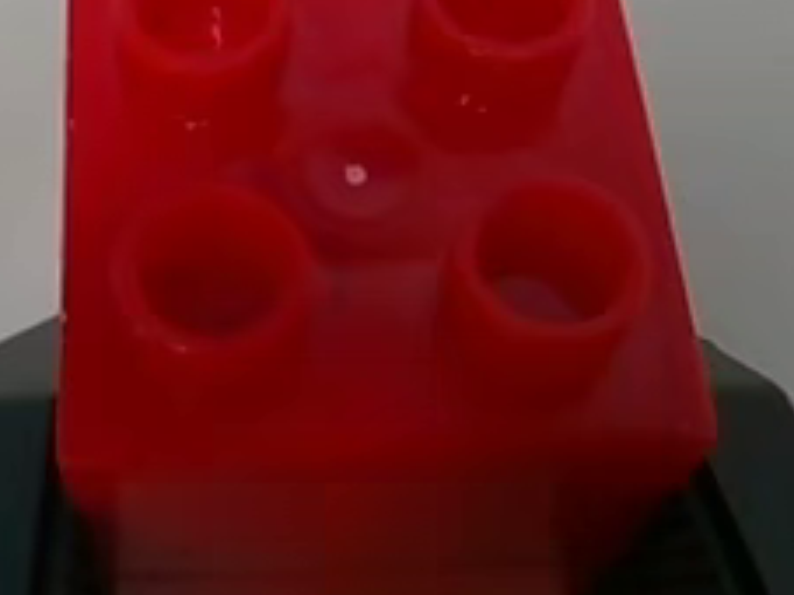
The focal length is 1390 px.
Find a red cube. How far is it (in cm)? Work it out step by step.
Pixel: (379, 379)
Edges: (65, 297), (681, 275)
Size in the image = sqrt((681 - 65)**2 + (297 - 275)**2) = 616 px
Physical size ~ 3.2 cm
Depth = focal length * physical size / size in the image = 1390 * 3.2 / 616 = 7.2 cm
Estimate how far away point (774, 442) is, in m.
0.070
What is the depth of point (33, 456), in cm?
7.0
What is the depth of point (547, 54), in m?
0.071
